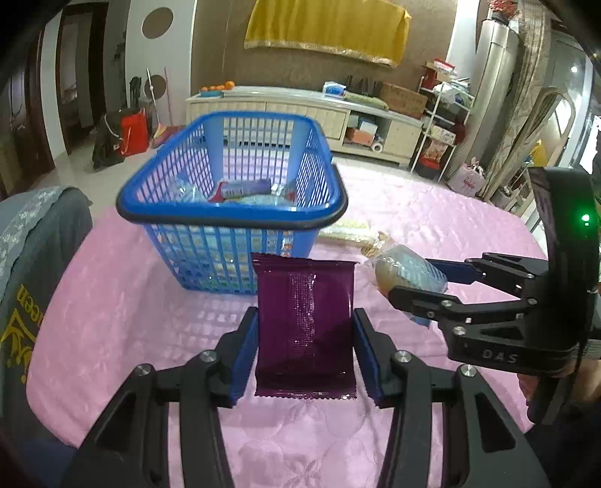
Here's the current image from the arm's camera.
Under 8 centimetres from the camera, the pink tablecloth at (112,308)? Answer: No
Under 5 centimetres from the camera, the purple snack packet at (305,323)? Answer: No
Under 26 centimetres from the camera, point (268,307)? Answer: Yes
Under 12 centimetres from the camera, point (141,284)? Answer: No
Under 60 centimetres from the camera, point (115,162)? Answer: No
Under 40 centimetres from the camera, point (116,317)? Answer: Yes
